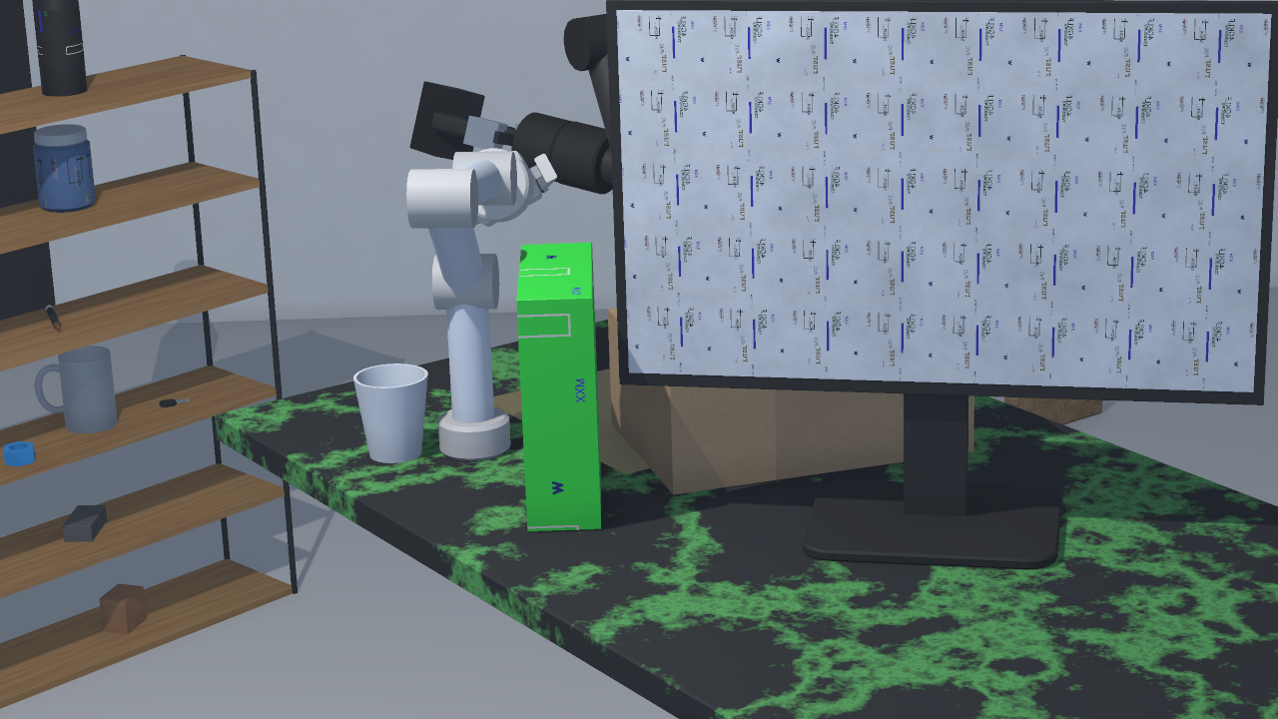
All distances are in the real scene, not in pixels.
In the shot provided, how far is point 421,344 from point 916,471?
271.5 centimetres

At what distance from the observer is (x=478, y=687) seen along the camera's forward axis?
353.4cm

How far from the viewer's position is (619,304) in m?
2.298

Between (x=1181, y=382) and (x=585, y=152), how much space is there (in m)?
0.948

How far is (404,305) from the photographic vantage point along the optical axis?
5.103m

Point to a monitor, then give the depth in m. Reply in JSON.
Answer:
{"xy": [945, 224], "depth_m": 2.220}

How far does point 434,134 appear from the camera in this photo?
308.1 centimetres

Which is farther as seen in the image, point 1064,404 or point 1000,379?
point 1064,404

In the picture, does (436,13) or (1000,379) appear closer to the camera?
(1000,379)

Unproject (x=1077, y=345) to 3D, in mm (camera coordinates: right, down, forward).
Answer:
(374, -12, 2233)

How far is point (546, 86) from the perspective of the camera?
16.292ft

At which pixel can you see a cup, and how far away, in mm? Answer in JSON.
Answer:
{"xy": [392, 410], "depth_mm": 2485}

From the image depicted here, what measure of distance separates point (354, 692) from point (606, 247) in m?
1.707

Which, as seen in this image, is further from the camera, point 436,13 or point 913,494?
point 436,13

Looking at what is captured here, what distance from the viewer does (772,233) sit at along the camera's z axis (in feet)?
7.385

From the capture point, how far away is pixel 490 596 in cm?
225.2

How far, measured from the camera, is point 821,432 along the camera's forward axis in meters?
2.434

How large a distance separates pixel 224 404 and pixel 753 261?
5.219 feet

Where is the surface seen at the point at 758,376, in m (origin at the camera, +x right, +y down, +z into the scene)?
(0.105, 0.015, 2.296)
